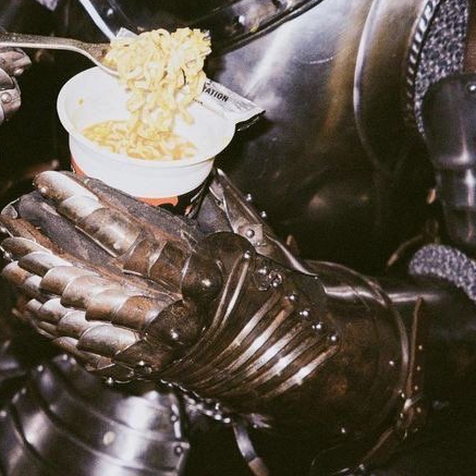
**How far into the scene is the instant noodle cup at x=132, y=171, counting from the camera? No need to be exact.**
18in.

